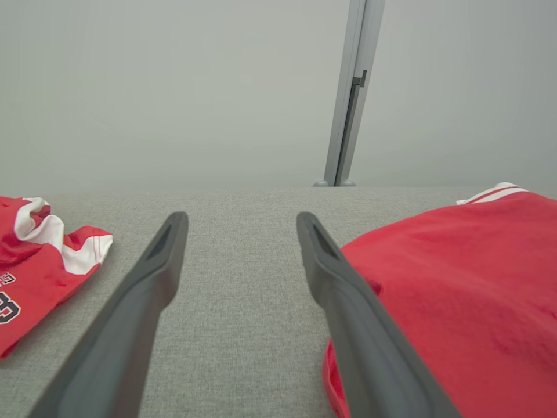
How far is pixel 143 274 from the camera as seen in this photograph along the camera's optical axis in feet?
0.233

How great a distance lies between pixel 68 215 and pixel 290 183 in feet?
1.658

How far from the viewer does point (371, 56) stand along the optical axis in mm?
605

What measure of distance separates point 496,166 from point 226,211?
2.516 feet

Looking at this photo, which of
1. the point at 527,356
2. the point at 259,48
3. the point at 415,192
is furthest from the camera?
the point at 259,48

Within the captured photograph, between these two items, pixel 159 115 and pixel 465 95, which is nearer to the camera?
pixel 159 115

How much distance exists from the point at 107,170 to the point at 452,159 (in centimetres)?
87.4

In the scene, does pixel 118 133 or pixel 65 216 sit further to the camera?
pixel 118 133

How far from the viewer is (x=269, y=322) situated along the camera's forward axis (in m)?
0.215

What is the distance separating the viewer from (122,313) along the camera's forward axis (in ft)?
0.199

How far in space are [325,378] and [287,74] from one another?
1.893 ft

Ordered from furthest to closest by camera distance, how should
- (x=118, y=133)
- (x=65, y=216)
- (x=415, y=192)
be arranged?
(x=118, y=133) → (x=415, y=192) → (x=65, y=216)

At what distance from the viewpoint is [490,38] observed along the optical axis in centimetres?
60.8

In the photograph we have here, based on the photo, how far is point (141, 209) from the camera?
0.350 metres

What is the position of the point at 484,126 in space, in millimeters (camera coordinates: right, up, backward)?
(496, 200, -710)

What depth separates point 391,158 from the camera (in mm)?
734

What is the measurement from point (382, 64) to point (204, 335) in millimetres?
639

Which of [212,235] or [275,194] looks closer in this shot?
[212,235]

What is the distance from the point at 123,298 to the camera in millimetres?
64

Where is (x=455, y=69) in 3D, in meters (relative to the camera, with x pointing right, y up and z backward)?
(0.386, 0.305, -0.636)

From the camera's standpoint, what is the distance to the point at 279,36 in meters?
0.563

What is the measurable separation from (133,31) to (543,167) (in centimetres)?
105.7

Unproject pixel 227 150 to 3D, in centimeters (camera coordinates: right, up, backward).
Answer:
(-12.5, 14.3, -67.3)
